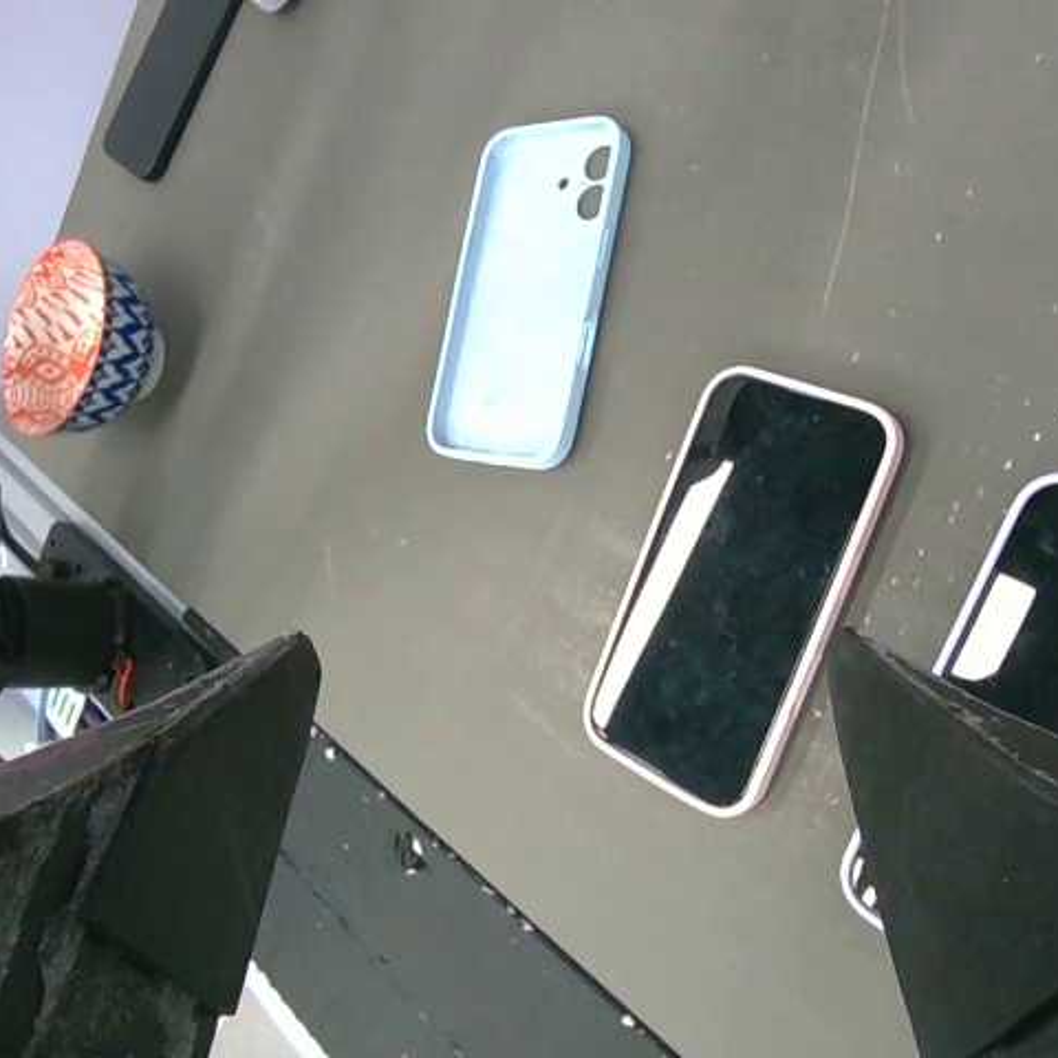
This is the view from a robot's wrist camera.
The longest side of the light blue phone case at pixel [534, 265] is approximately 6.0in.
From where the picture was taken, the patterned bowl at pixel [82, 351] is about 19.0in away.
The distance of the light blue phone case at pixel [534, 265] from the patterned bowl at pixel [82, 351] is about 11.1in.
